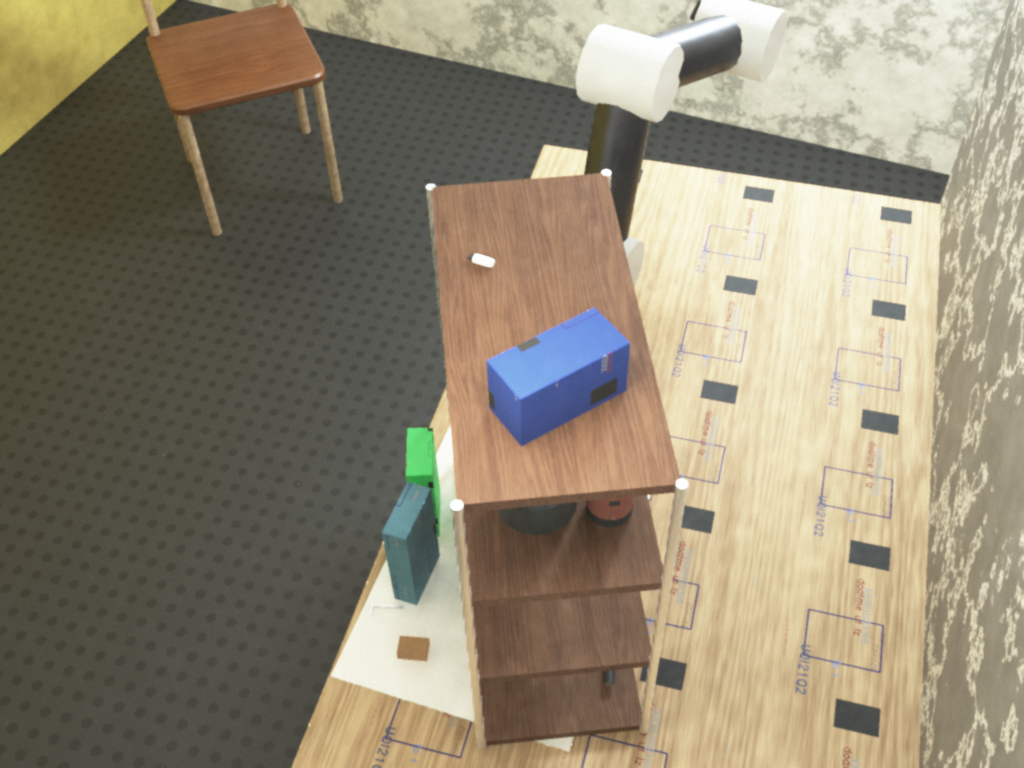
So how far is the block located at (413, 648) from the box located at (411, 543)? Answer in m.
0.16
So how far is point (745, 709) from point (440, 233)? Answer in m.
0.76
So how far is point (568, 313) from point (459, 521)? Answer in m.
0.28
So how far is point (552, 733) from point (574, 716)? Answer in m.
0.04
